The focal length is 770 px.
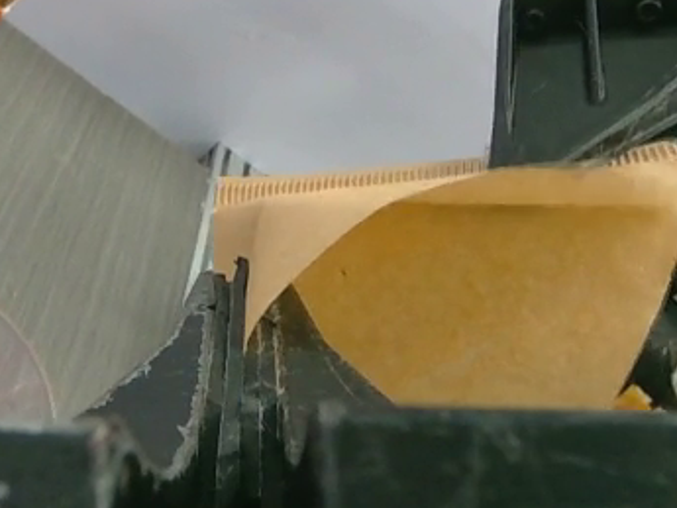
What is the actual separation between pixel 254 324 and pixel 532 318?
0.230 ft

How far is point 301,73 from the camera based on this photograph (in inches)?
32.82

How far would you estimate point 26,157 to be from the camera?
2.167 ft

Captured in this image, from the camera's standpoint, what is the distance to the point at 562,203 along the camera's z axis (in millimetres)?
163

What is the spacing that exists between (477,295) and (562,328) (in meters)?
0.018

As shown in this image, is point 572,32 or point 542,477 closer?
point 542,477

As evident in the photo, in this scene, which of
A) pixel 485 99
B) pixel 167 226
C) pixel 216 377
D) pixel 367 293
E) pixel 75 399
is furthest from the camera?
pixel 485 99

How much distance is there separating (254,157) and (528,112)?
74.2 centimetres

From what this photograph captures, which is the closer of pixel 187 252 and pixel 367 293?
pixel 367 293

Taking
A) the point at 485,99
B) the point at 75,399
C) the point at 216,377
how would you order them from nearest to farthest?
the point at 216,377 < the point at 75,399 < the point at 485,99

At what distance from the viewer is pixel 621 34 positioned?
0.217 meters

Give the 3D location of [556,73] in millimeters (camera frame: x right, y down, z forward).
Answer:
(57, -48, 207)

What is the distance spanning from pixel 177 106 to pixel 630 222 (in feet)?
2.475

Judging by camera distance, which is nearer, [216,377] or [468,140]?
[216,377]

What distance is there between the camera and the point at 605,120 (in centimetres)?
18.6

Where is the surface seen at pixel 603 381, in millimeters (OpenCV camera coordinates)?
(53, 25, 162)

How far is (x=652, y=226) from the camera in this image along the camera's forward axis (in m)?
0.164

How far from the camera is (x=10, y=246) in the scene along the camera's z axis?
0.598 m

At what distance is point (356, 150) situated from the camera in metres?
0.908

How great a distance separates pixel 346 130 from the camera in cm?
88.8

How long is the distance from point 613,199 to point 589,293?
20 mm

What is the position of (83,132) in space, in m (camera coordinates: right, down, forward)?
(-0.252, -0.120, 0.735)

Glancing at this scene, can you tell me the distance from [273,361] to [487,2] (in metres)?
0.753
